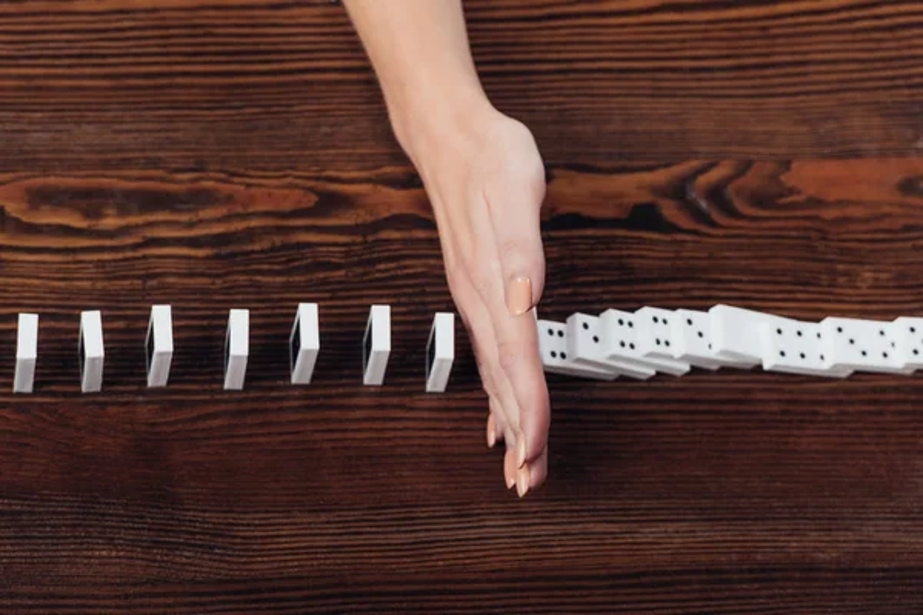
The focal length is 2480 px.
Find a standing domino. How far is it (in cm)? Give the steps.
Position in the image: (159, 346)
Edges: (157, 386), (160, 306)
Span in the image = √((160 - 157)² + (386 - 306)²) = 80 px
Actual span ≈ 3.1 cm
Distance from the camera = focal length × actual span / span in the image = 2480 × 3.1 / 80 = 96.1 cm
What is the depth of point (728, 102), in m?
1.071
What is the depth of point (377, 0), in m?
0.989
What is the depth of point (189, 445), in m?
0.968
